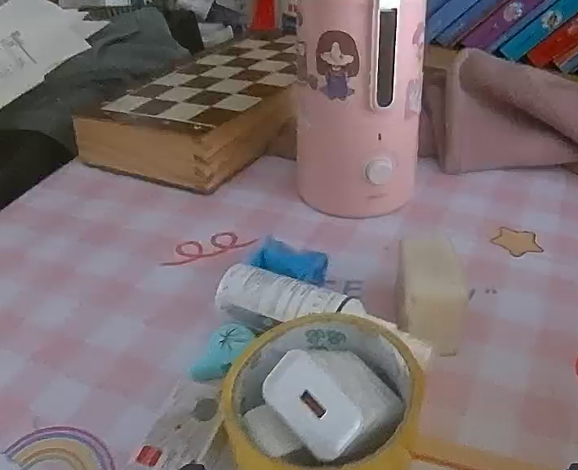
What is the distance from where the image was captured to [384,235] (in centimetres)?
40.6

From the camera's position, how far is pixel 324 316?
0.279 meters

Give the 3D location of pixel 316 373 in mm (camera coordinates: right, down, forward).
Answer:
(10, 54, 236)

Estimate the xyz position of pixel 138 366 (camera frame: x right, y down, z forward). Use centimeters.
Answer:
(-8.2, 6.8, 31.7)

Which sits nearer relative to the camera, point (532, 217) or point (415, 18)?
point (415, 18)

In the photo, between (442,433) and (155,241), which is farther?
(155,241)

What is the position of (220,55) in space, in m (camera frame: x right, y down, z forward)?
(-0.074, -0.183, 0.605)

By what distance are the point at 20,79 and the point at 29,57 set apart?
58mm

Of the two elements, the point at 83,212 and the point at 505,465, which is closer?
the point at 505,465

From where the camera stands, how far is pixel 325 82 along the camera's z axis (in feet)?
1.239

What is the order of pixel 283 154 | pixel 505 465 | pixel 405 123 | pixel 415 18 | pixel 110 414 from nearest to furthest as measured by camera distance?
pixel 505 465, pixel 110 414, pixel 415 18, pixel 405 123, pixel 283 154

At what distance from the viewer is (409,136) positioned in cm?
40.3

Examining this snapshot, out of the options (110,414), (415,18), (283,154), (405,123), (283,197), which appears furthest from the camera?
(283,154)

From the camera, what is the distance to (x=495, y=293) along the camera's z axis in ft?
1.148

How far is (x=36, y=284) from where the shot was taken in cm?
38.5

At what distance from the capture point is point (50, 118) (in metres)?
0.531

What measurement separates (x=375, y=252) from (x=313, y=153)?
81 mm

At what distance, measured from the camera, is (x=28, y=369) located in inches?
12.60

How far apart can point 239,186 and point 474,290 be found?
0.200 meters

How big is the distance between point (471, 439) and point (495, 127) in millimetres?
291

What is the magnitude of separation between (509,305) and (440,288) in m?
0.073

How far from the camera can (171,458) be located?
0.249 metres

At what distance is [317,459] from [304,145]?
0.240 meters
